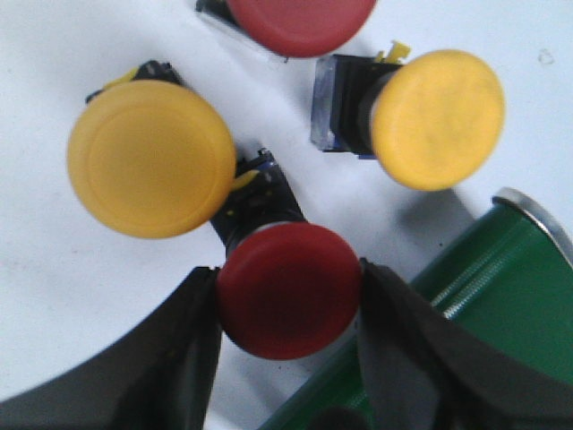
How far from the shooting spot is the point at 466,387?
6.7cm

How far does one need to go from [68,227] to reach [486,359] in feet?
0.52

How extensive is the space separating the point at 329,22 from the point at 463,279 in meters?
0.10

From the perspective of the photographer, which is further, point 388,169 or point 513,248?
point 513,248

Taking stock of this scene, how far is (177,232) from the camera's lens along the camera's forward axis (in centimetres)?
11.1

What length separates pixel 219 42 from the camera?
0.560 ft

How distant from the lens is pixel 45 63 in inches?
6.25

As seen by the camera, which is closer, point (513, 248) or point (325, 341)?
point (325, 341)

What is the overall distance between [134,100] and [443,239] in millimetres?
174

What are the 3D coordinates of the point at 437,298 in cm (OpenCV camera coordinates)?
(5.0, 3.4, 14.9)

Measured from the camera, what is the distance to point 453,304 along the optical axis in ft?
0.48

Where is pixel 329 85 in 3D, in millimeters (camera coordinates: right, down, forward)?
(16, -42, 166)

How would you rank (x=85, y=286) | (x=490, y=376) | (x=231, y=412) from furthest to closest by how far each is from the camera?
1. (x=231, y=412)
2. (x=85, y=286)
3. (x=490, y=376)

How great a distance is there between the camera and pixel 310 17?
10.4 centimetres

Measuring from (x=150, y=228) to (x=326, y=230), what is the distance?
4.5 centimetres

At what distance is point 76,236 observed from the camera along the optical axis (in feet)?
0.59

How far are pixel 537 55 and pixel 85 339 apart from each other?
24.0cm

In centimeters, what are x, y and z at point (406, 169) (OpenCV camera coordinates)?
(3.3, -0.8, 12.2)

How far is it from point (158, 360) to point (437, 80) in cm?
9.3

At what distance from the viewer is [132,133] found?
10.1 centimetres

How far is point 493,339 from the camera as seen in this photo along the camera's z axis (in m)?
0.15

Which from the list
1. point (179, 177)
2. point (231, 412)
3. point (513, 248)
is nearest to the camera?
point (179, 177)

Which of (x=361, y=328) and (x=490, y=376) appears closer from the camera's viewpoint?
(x=490, y=376)
